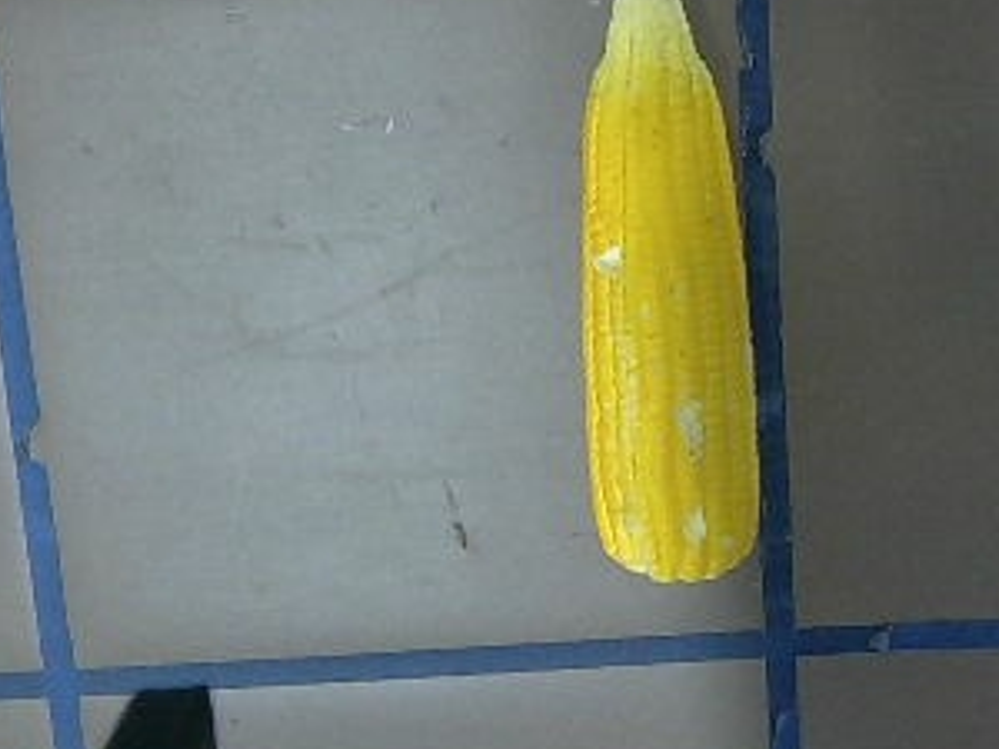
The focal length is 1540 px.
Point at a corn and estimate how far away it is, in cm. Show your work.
Location: (667, 344)
Opposite edges: (584, 276), (744, 269)
Size in pixels = sqrt((744 - 584)^2 + (276 - 269)^2) = 160 px
Actual size ≈ 4.6 cm
Depth = focal length * actual size / size in pixels = 1540 * 4.6 / 160 = 44.3 cm
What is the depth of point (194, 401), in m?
0.497
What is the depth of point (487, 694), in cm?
51.5
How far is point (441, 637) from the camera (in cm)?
51.1
